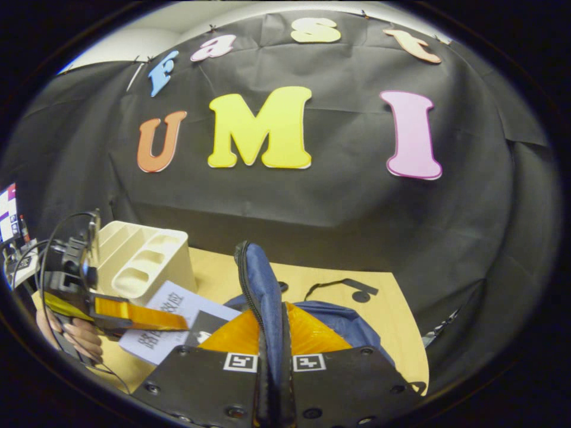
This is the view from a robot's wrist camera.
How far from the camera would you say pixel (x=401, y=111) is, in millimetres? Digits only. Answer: 391
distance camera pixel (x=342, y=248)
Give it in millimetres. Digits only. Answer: 567
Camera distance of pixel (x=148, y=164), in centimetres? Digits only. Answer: 68.2
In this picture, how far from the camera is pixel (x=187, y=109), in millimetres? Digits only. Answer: 595
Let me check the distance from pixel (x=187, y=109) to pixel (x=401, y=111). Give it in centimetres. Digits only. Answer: 72.9
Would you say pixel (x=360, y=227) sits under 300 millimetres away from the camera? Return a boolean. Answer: False
